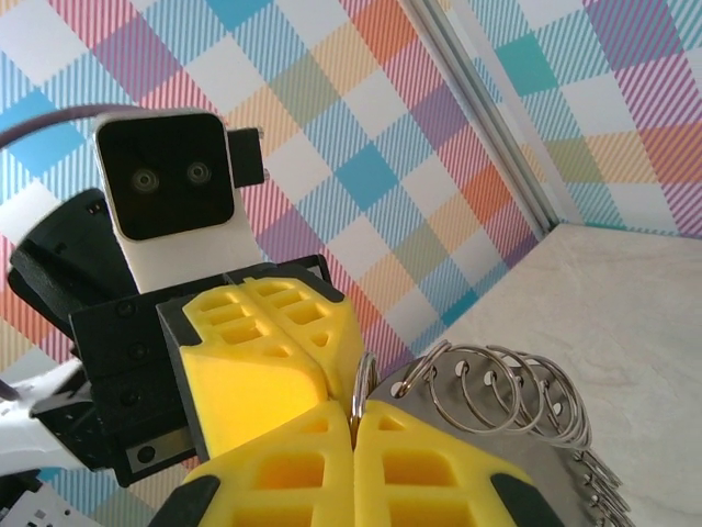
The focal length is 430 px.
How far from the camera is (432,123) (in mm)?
768

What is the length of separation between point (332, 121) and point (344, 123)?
21 millimetres

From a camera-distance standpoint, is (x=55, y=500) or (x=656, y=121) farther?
(x=656, y=121)

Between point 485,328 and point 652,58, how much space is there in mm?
426

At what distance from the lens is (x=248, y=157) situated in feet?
0.566

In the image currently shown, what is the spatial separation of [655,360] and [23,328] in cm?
84.9

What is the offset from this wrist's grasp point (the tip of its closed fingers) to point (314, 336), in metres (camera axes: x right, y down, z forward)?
(-0.010, -0.017, 0.019)

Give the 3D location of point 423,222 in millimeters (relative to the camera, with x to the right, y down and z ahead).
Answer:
(144, -79, 796)

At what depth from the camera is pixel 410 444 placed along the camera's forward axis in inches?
2.86

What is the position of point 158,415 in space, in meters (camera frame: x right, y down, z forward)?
(-0.067, 0.054, 0.152)

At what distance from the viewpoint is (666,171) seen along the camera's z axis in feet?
1.894

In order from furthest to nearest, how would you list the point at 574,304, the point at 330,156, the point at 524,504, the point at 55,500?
1. the point at 330,156
2. the point at 574,304
3. the point at 55,500
4. the point at 524,504

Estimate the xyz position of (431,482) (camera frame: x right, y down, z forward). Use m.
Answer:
(0.015, 0.037, 0.073)

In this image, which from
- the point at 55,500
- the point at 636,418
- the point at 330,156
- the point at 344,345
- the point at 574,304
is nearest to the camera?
the point at 344,345

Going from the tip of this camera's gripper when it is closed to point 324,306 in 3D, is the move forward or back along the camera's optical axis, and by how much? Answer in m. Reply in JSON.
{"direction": "forward", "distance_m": 0.033}

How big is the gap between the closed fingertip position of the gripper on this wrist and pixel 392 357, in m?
0.751

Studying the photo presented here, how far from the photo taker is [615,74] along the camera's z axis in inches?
21.29

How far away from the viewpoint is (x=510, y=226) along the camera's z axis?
33.79 inches

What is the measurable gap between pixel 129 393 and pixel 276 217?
578 millimetres

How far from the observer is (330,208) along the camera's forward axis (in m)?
0.738

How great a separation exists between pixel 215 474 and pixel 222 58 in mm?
699

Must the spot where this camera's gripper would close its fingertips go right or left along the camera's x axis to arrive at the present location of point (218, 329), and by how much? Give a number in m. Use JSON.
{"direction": "left", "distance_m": 0.036}

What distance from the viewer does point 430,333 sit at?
0.843m

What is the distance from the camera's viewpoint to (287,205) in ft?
2.345

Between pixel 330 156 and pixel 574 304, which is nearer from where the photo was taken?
pixel 574 304

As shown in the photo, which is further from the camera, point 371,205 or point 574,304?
point 371,205

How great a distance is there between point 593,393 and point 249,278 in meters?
0.499
